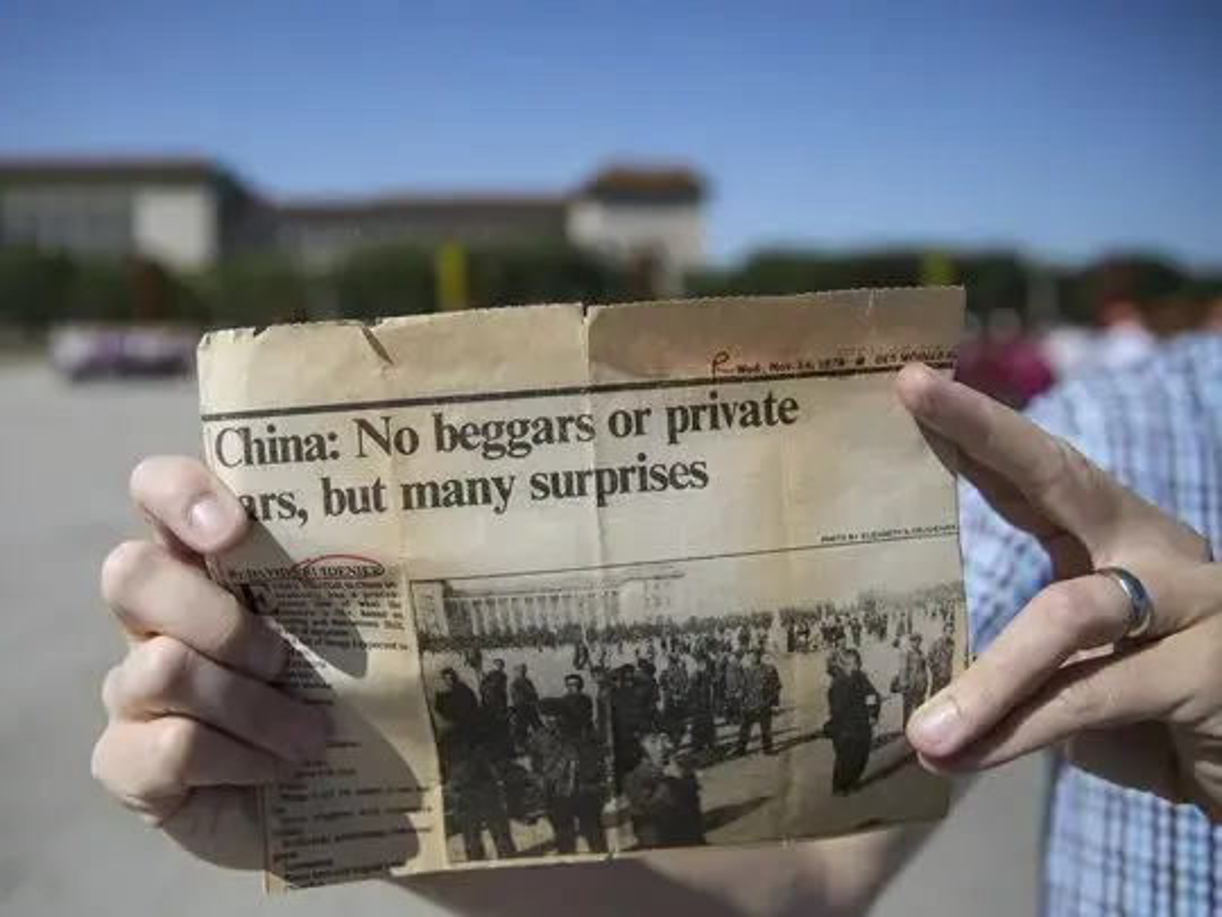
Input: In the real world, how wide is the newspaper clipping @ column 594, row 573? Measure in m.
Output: About 0.168 m across.
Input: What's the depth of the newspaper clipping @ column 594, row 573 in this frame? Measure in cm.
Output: The newspaper clipping @ column 594, row 573 sits about 46.5 cm away.
